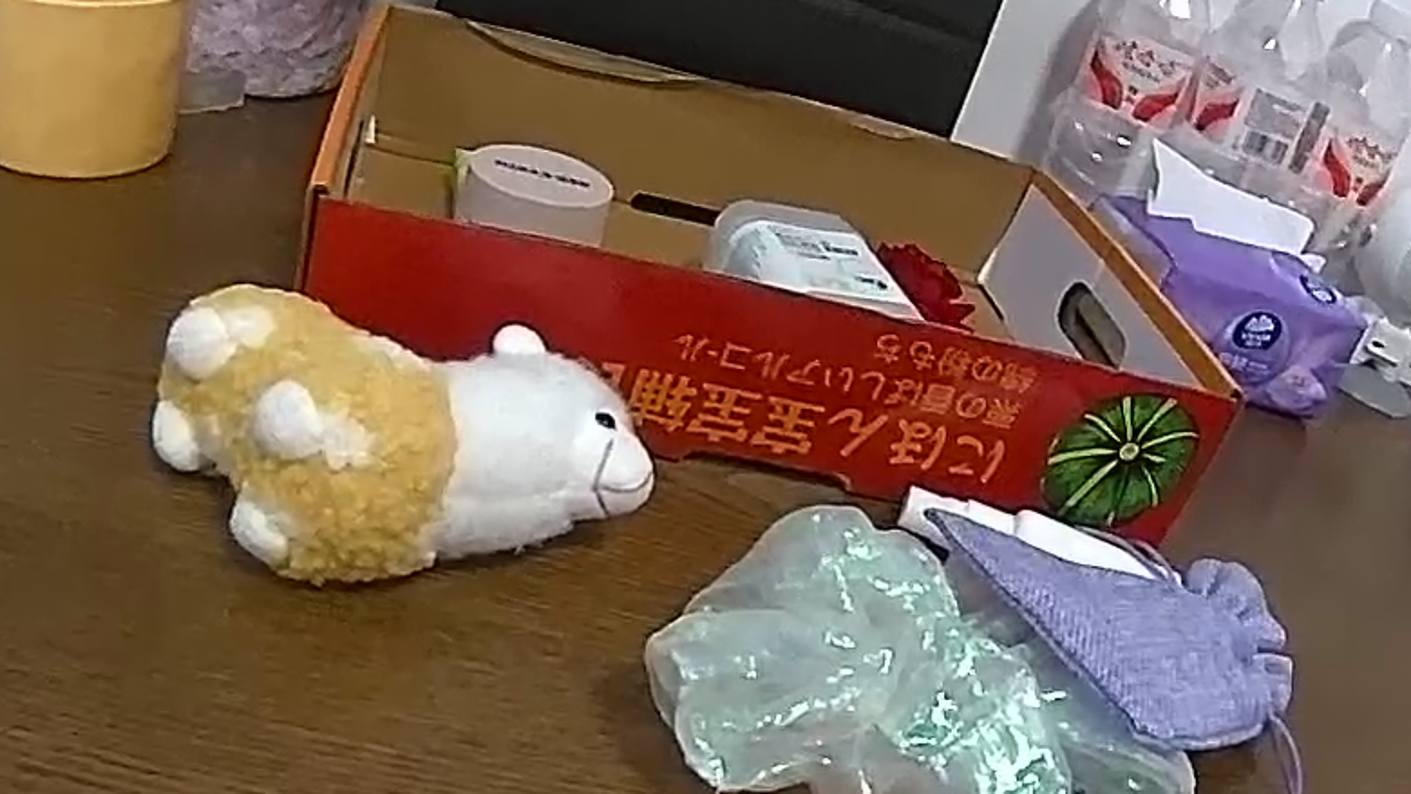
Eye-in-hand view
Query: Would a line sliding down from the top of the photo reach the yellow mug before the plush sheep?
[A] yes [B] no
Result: A
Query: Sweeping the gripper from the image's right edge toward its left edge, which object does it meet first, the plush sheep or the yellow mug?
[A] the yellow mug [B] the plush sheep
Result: B
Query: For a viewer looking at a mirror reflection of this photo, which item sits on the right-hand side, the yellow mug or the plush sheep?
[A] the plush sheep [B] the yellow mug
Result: B
